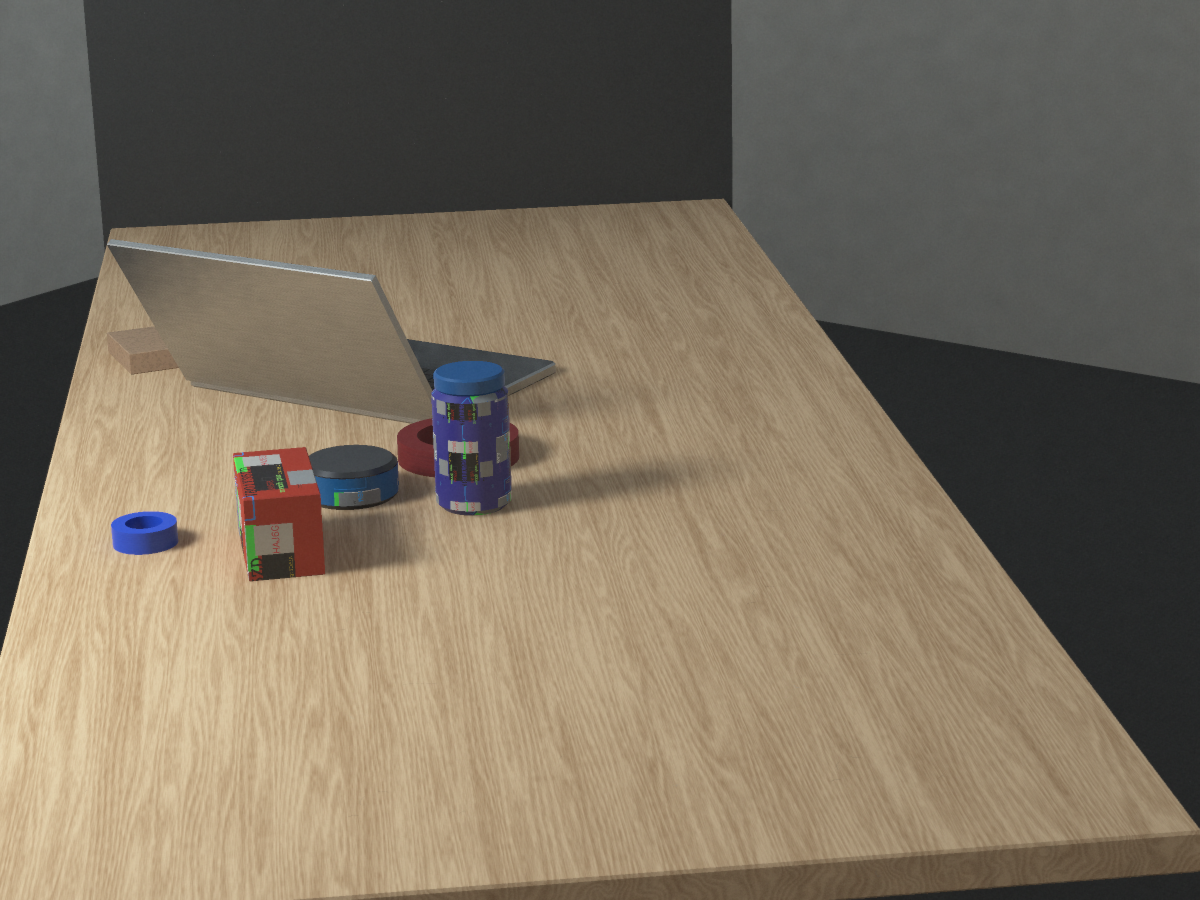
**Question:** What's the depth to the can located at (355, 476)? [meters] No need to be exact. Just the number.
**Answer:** 2.2

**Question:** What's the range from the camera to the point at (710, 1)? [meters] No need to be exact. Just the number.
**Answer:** 3.3

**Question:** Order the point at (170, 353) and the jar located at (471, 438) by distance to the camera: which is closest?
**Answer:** jar located at (471, 438)

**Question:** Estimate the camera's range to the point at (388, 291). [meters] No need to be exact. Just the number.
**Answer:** 3.0

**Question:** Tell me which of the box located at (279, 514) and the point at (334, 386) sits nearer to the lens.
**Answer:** box located at (279, 514)

